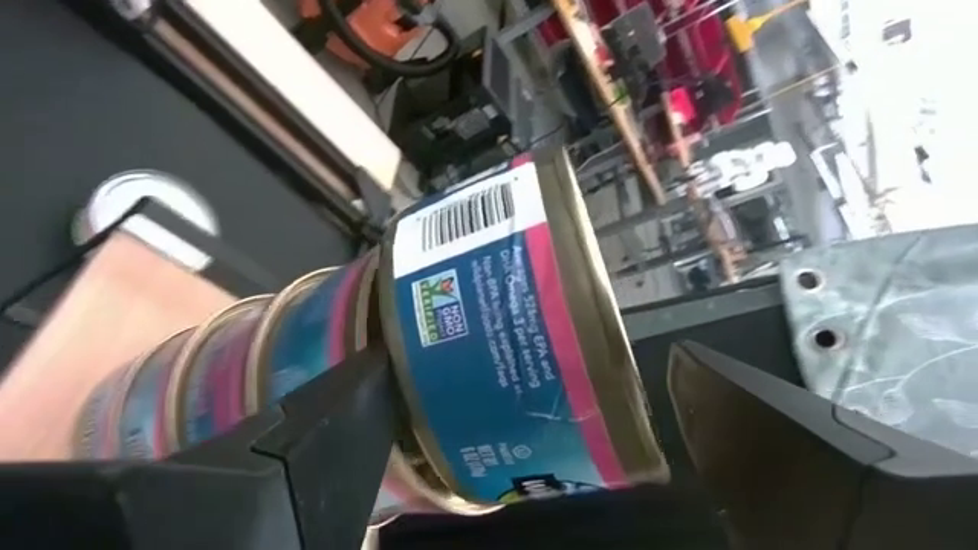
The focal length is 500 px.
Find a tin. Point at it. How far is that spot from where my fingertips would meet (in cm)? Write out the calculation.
Where the fingertips would meet: at (540, 363), depth ≈ 10.9 cm
Tin: at (521, 382), depth ≈ 9.0 cm
Forward = object depth - fingertip depth = 9.0 - 10.9 = -1.9 cm
Right of the fingertips ≈ -0.5 cm
Down from the fingertips ≈ 0.0 cm
Distance = sqrt(forward^2 + right^2 + down^2) = sqrt((-1.9)^2 + (-0.5)^2 + 0.0^2) = 2.0 cm
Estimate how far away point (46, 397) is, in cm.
19.0
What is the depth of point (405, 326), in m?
0.098
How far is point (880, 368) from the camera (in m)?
0.822
